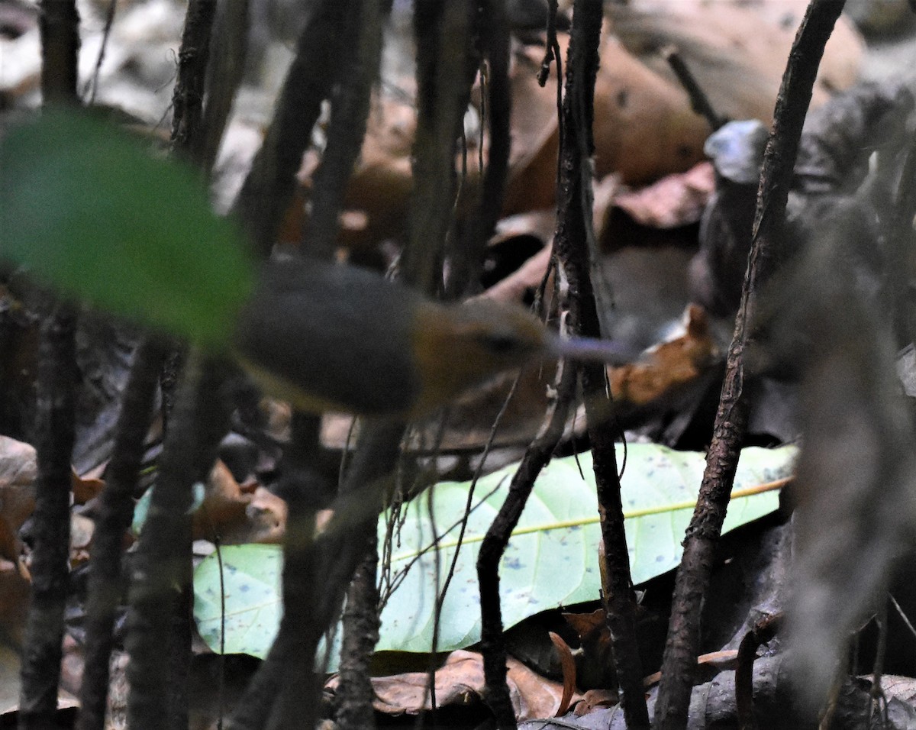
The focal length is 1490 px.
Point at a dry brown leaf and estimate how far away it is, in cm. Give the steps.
Position in the image: (667, 363)
Edge pixels: (615, 399), (709, 331)
Size in the image = √((709 − 615)² + (399 − 331)²) = 116 px
Physical size ≈ 3.9 cm
Depth = focal length × physical size / size in the image = 1490 × 3.9 / 116 = 50.1 cm
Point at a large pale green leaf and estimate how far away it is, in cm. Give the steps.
Position in the image: (539, 541)
Edge pixels: (204, 632), (791, 467)
Size in the image = √((791 − 204)² + (632 − 467)²) = 610 px
Physical size ≈ 16.7 cm
Depth = focal length × physical size / size in the image = 1490 × 16.7 / 610 = 40.8 cm
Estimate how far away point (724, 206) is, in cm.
56.8
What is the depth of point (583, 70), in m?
0.308
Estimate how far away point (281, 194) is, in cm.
27.3
